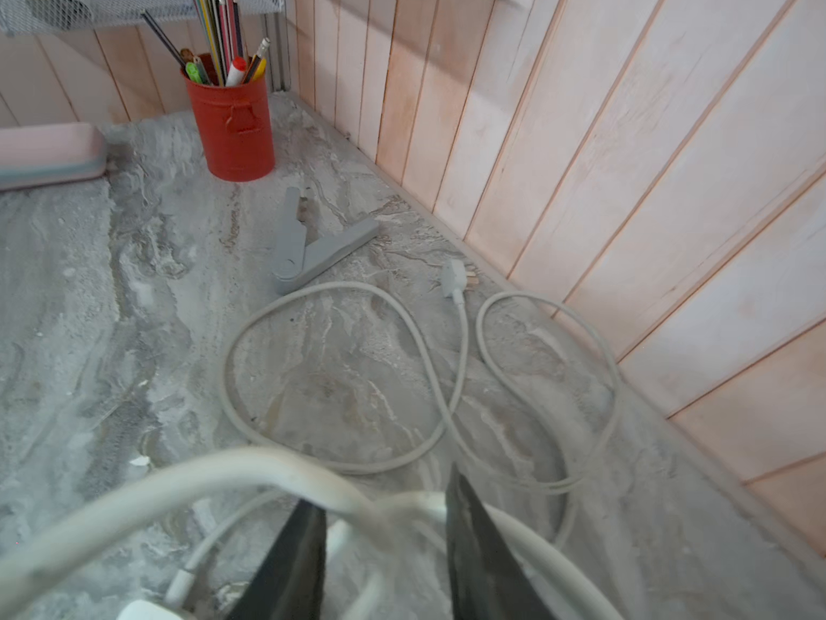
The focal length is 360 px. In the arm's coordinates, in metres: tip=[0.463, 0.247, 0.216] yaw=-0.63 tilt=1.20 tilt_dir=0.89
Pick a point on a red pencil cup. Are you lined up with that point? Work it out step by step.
Red pencil cup: pixel (230, 110)
Where the gripper would land if lowered vertically: (351, 585)
Offset right in the picture ≈ -0.181 m
Offset up in the picture ≈ 0.399 m
Picture right, in the arm's axes = (cos(yaw), sin(yaw)) = (cos(-0.63), sin(-0.63)) = (0.808, -0.589)
Picture up, in the arm's axes = (-sin(yaw), cos(yaw)) = (0.589, 0.808)
Move = offset right × picture right + offset up × picture up = -0.181 × (0.808, -0.589) + 0.399 × (0.589, 0.808) = (0.089, 0.429) m
Target = tip + move = (0.463, 0.247) + (0.089, 0.429) = (0.552, 0.676) m
Distance to move = √(0.089² + 0.429²) = 0.438 m
Lined up (within 0.02 m)? 0.438 ≥ 0.02, so no
